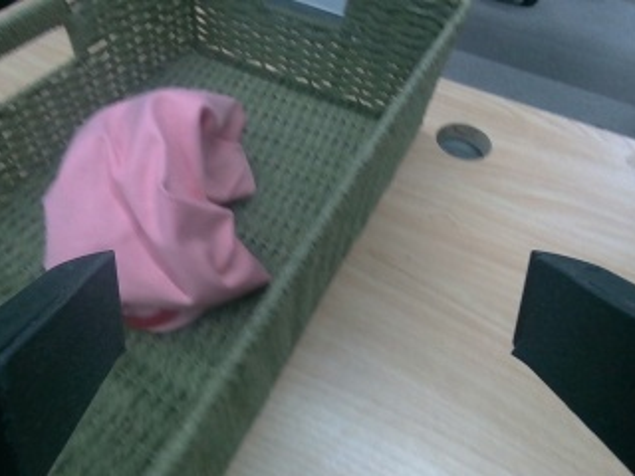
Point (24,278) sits 279 mm from the camera.
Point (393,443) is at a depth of 248 mm.
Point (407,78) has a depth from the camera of 377 mm.
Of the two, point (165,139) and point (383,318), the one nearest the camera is point (165,139).
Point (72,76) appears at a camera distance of 325 mm.
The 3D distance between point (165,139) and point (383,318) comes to 178 mm.
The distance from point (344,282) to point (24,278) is 222 mm.
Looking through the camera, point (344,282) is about 306 mm away.
